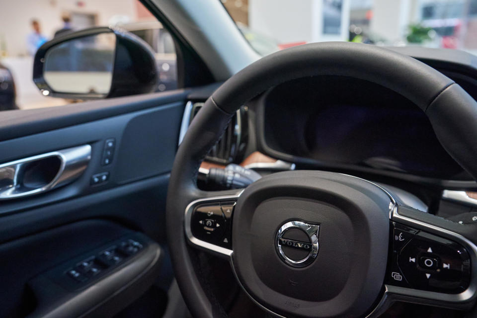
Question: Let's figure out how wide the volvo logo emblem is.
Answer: 4.8 centimetres

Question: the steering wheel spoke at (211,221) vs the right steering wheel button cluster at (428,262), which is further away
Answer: the steering wheel spoke

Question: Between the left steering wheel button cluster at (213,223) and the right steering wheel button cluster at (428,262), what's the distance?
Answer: 23.4 centimetres

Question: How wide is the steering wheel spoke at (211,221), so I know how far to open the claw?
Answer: 7.0 centimetres

